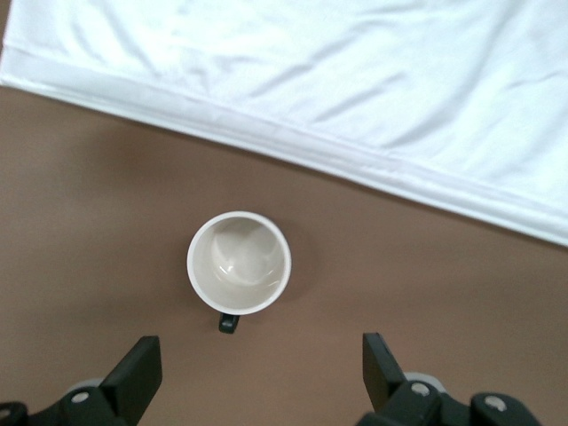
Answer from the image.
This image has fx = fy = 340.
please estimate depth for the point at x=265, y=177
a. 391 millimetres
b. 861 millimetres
a.

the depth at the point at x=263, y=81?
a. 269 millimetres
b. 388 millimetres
b.

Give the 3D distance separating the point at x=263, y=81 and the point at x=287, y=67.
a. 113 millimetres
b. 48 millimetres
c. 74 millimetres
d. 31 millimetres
d.

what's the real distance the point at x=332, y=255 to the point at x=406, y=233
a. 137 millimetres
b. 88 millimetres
b.

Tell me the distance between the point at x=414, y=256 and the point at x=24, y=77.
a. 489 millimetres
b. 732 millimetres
a.

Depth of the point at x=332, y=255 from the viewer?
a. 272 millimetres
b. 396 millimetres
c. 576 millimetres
b.

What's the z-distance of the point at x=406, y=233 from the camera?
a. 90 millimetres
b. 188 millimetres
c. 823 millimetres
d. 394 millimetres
d.

